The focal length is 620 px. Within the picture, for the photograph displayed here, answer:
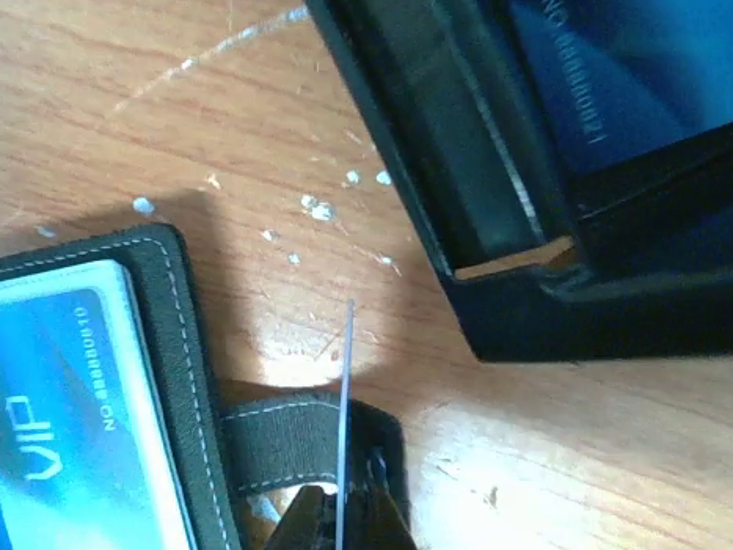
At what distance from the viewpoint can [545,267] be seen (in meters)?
0.079

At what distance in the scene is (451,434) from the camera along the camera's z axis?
0.132 meters

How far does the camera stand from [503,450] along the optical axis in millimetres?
130

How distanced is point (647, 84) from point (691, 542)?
9.1cm

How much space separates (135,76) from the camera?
13.4 cm

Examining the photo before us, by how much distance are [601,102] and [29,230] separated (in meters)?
0.128

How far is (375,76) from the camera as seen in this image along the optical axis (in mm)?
92

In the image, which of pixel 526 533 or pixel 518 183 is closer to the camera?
pixel 518 183

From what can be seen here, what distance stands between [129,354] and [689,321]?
10.3cm

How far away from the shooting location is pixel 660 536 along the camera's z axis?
126 mm

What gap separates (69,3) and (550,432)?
0.139 meters

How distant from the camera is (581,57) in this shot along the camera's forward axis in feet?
0.360

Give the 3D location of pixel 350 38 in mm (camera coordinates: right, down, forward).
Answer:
(-2, -35, 92)

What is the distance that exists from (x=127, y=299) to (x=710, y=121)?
0.367ft

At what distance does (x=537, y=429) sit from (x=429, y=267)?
41 mm

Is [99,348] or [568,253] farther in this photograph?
[99,348]

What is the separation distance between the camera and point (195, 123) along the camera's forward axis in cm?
13.3

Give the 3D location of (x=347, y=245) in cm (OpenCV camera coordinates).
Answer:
(-0.4, -0.6, 13.0)

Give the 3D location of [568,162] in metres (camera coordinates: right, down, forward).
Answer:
(0.037, -0.020, 0.114)

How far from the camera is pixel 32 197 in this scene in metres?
0.143

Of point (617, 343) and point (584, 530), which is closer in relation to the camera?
point (617, 343)
